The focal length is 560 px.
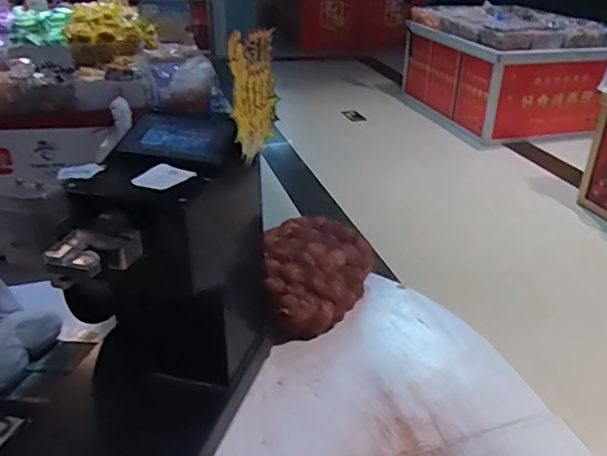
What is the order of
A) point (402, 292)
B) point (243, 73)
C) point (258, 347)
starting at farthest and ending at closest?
1. point (402, 292)
2. point (258, 347)
3. point (243, 73)

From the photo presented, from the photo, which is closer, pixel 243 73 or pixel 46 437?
pixel 243 73

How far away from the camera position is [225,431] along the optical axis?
821 mm

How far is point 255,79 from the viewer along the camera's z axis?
739 mm

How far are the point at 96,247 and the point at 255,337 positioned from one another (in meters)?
0.389

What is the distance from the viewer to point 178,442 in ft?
2.649

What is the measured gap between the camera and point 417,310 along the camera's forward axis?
3.545 feet

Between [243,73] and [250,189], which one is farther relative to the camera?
[250,189]

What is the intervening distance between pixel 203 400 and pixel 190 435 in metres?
0.051

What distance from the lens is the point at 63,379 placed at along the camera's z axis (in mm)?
906

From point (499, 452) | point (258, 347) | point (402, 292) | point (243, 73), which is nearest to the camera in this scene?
point (243, 73)

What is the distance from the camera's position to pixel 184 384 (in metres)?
0.858

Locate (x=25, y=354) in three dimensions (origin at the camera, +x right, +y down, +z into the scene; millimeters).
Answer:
(-437, 199, 907)

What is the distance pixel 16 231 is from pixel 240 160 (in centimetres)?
26.4

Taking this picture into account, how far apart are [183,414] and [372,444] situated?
0.933ft

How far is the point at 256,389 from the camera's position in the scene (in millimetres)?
902

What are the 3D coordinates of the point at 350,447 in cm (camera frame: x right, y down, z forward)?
(6.8, 31.6, 79.4)

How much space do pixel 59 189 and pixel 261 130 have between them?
10.55 inches

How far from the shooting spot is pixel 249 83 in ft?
2.341

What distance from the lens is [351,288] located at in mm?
1026

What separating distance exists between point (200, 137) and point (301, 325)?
14.99 inches

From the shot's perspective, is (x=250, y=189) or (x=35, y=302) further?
(x=35, y=302)

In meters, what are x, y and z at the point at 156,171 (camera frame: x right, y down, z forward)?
(-0.178, -0.068, 0.691)
